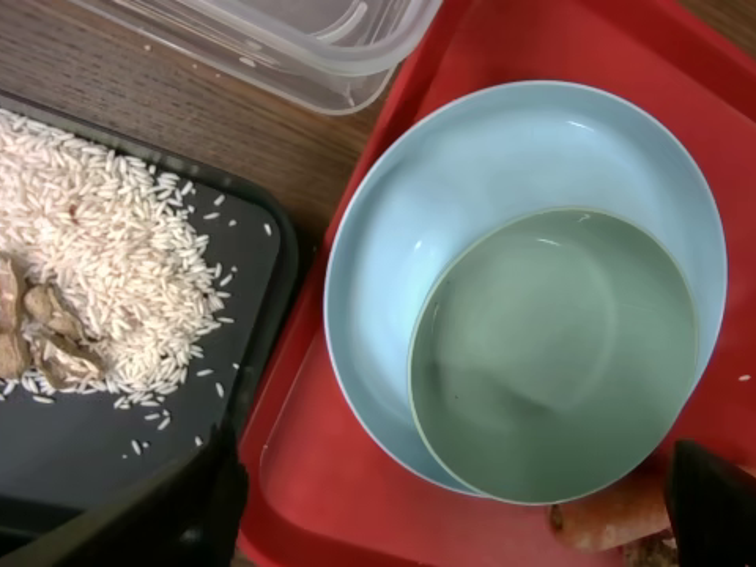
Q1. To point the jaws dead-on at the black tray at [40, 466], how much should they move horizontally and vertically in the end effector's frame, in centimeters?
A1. Move the gripper 17.1 cm left and 8.7 cm down.

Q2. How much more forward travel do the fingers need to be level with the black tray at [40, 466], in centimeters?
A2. 8.3 cm from the fingertips.

